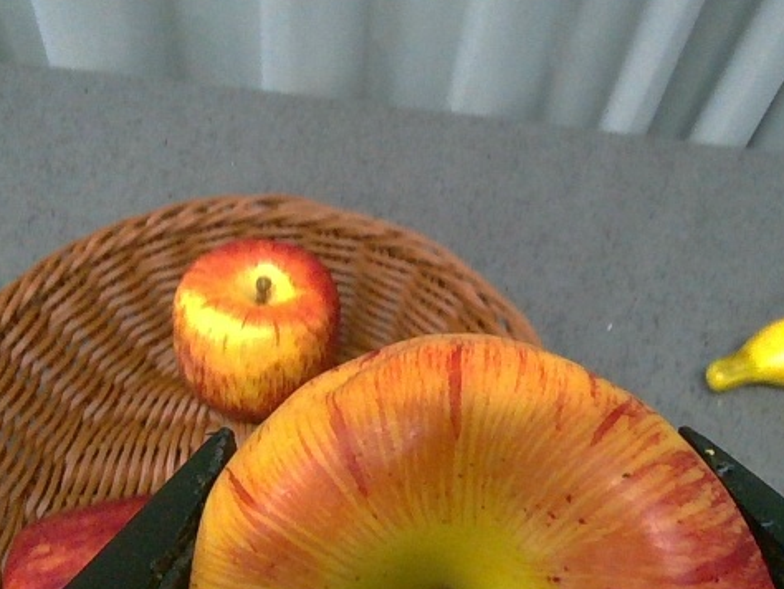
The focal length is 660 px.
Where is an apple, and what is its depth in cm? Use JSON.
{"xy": [458, 512], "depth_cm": 6.8}
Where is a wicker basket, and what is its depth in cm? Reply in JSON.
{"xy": [55, 404], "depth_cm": 27.1}
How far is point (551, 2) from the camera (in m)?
0.450
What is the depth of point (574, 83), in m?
0.504
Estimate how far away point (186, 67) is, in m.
0.522
